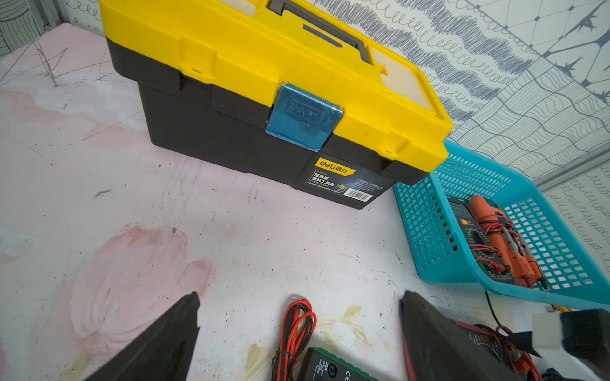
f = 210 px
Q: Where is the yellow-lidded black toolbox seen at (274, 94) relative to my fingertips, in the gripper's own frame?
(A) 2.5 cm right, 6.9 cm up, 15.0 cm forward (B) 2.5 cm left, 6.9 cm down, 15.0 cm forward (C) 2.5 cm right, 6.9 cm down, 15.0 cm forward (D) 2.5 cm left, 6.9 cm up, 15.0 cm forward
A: D
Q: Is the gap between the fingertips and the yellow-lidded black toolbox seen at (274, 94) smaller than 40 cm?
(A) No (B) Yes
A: B
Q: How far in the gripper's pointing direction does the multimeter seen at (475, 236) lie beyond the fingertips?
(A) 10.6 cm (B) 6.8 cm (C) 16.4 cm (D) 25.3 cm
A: D
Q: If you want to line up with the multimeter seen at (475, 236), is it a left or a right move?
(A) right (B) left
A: A
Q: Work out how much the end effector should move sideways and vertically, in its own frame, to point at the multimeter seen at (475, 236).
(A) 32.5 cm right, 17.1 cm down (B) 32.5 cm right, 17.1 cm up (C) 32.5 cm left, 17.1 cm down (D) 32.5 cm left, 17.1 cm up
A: A
